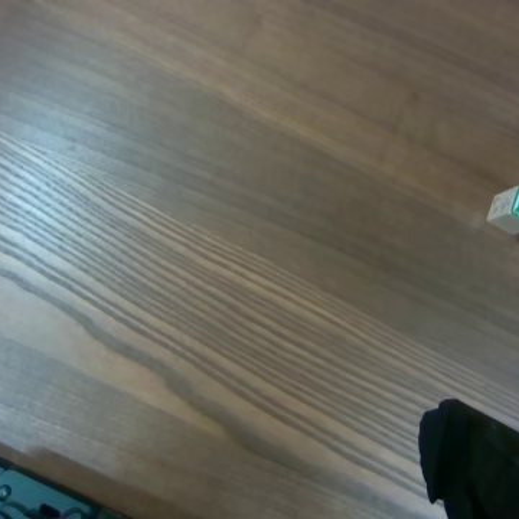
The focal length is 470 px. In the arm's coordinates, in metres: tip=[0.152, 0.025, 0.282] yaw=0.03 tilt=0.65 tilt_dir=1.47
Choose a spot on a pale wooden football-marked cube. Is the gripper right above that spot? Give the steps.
Pale wooden football-marked cube: pixel (516, 209)
Spot straight below the gripper: (173, 367)
Offset right in the image ≈ 0.298 m
Offset up in the image ≈ 0.137 m
Image right, in the arm's axes = (cos(yaw), sin(yaw)) = (cos(0.03), sin(0.03)) = (1.000, 0.030)
Image up, in the arm's axes = (-sin(yaw), cos(yaw)) = (-0.030, 1.000)
Move = offset right · image right + offset up · image up = 0.298 · (1.000, 0.030) + 0.137 · (-0.030, 1.000) = (0.294, 0.146) m
New position = tip + move = (0.152, 0.025) + (0.294, 0.146) = (0.446, 0.171) m
Length of the move = √(0.294² + 0.146²) = 0.328 m
Lined up (within 0.02 m)? 0.328 ≥ 0.02, so no
